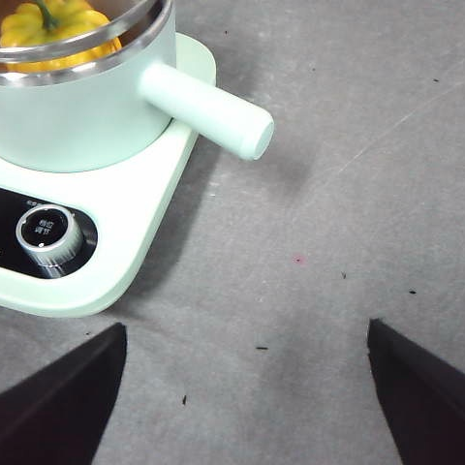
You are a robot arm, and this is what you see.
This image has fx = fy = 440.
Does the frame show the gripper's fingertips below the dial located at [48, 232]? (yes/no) Yes.
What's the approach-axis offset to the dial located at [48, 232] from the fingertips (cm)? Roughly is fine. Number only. 14
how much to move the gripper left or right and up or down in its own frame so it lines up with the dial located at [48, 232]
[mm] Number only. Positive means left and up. [+117, -22]
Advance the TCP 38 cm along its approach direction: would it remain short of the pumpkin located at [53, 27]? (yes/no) No.
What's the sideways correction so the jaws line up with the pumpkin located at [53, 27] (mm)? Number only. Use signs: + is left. +130
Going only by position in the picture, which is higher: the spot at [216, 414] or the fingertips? The fingertips.
